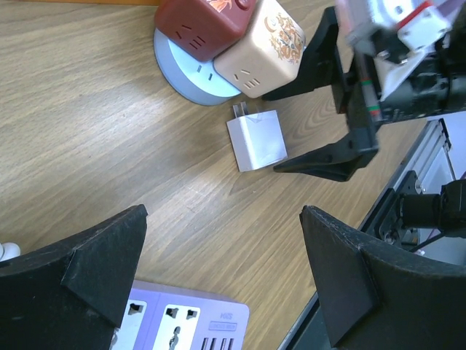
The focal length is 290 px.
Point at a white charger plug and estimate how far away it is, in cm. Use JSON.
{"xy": [256, 135], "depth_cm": 29.4}
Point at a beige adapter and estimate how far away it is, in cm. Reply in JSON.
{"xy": [263, 62], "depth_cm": 23.0}
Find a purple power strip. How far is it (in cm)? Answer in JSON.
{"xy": [211, 321], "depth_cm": 23.8}
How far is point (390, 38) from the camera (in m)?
0.175
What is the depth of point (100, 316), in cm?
10.0
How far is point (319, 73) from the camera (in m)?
0.298
